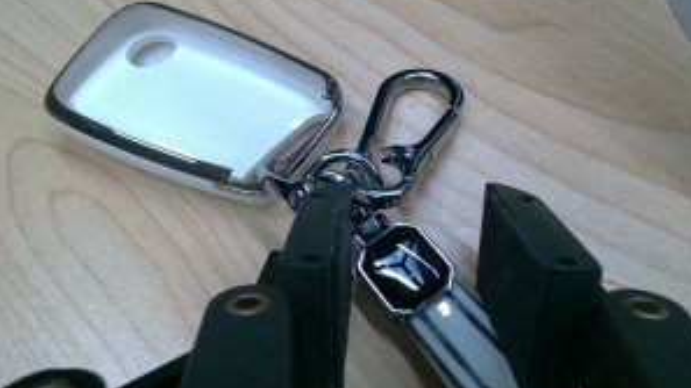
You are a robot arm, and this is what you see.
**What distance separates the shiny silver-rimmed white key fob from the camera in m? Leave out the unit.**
0.123

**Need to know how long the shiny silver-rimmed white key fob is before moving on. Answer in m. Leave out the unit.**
0.065

